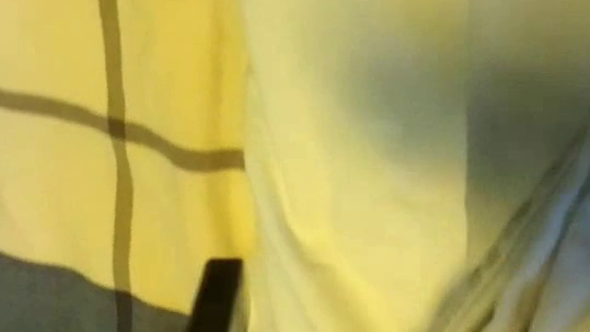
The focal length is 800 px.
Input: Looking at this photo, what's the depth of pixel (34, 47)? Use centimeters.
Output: 34.7
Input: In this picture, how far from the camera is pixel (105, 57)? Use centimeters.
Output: 33.3
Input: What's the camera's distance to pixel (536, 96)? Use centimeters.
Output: 18.8
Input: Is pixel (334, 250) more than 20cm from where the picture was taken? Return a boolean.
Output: true
